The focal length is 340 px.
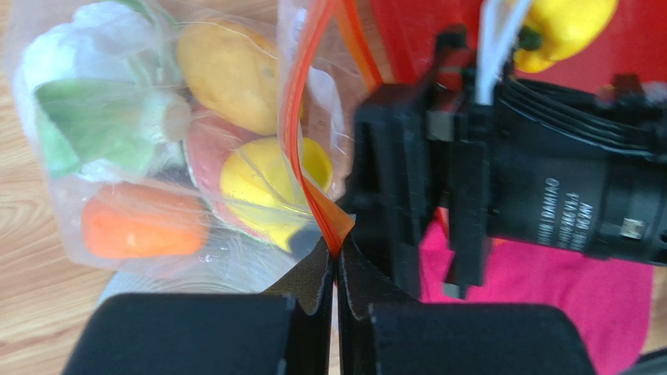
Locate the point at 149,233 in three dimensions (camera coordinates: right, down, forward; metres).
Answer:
(-0.156, 0.035, 0.278)

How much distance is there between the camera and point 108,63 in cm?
25.8

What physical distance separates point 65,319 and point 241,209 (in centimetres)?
23.0

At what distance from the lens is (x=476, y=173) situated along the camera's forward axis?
0.357 ft

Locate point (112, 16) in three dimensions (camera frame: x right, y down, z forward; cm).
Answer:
(-17.4, -13.4, 25.7)

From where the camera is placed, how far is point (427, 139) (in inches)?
4.34

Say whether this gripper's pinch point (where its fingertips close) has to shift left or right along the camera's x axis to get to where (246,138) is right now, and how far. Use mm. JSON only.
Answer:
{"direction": "left", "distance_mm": 70}

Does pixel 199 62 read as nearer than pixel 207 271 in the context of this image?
Yes

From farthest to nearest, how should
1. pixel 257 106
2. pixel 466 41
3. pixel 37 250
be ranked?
pixel 37 250, pixel 257 106, pixel 466 41

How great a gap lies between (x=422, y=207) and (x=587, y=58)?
29.6cm

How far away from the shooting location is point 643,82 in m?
0.309

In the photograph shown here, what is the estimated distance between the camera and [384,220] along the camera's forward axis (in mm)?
130

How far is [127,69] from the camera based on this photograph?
0.860 ft

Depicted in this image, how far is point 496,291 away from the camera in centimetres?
32.4

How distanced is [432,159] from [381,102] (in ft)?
0.103

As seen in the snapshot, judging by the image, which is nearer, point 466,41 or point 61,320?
point 466,41

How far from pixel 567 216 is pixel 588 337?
12.90 inches

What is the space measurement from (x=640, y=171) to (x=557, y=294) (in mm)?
288

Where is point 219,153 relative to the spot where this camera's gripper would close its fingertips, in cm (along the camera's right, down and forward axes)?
(-9.0, -4.8, 10.9)

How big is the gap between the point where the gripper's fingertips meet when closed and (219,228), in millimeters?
181

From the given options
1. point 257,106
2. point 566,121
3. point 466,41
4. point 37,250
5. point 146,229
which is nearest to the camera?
point 566,121

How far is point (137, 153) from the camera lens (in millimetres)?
269

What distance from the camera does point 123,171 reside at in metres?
0.273

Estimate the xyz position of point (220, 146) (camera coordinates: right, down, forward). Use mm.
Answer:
(-90, -34, 260)

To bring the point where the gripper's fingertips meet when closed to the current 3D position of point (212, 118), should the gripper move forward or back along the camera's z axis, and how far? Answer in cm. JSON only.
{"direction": "forward", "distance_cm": 11.8}

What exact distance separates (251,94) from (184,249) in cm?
14.6

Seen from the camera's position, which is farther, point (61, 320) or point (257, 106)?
point (61, 320)
